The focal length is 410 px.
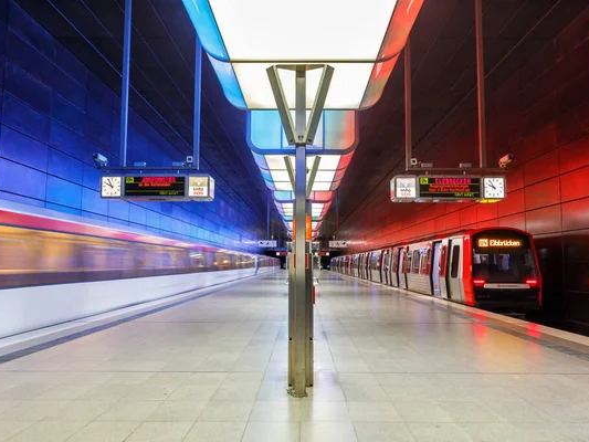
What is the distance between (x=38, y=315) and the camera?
25.2 ft

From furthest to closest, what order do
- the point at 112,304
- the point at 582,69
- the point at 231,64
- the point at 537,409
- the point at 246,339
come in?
the point at 112,304, the point at 582,69, the point at 246,339, the point at 231,64, the point at 537,409

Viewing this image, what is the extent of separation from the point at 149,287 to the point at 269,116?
6.87 m

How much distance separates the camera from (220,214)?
32.9m

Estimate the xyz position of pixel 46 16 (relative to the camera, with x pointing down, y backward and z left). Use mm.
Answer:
(-5006, -10185, 6042)

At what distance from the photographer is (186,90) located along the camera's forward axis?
14.5m

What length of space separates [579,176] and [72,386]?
10.7 metres

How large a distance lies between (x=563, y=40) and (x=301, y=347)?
10.4 metres

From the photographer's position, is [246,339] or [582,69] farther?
[582,69]

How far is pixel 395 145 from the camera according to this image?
822 inches

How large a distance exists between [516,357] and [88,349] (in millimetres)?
6079

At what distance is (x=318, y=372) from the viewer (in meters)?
4.88

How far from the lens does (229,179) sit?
3142 centimetres

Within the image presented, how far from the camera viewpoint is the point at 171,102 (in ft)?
52.3

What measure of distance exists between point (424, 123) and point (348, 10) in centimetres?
1496

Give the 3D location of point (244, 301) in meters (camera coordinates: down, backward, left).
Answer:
(2.58, -13.31, 1.60)

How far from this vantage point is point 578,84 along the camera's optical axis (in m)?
9.38

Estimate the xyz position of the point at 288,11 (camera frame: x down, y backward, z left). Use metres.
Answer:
(-2.13, -4.20, 0.05)

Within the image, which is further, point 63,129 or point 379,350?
point 63,129

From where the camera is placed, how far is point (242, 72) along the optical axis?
5.66 m

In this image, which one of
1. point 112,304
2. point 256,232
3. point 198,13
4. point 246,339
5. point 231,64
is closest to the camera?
point 198,13

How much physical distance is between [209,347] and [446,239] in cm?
982
